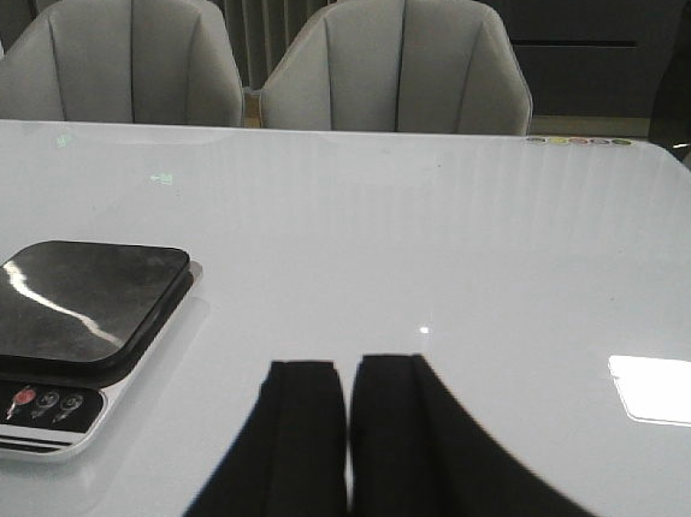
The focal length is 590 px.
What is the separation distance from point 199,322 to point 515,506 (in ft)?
1.282

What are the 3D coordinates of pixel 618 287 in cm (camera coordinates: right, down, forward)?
(22.0, 2.4, 48.9)

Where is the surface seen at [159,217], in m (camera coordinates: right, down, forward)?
(-0.191, -0.043, 0.605)

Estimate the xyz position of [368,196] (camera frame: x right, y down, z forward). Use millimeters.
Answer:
(26, -69, 652)

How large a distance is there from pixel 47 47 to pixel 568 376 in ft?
3.658

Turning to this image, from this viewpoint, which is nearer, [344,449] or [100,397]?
[344,449]

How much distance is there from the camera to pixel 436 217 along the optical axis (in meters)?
0.605

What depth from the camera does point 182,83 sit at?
1.125 m

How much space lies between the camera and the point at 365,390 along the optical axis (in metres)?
0.108

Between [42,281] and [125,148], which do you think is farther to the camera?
[125,148]

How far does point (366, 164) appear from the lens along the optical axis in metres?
0.744

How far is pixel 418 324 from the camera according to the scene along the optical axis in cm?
44.3

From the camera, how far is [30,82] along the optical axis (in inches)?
43.05

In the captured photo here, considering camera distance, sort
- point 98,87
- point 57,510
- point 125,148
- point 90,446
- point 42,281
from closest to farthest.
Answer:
point 57,510 < point 90,446 < point 42,281 < point 125,148 < point 98,87

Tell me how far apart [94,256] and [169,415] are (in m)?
0.160

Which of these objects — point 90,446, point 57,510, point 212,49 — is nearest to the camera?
point 57,510

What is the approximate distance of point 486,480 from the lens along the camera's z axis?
77mm

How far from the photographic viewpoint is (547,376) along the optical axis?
393mm

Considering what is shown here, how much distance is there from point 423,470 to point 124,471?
0.283m

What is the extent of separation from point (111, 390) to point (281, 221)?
28.6 cm

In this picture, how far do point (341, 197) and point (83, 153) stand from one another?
373 mm

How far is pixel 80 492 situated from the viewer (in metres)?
0.311
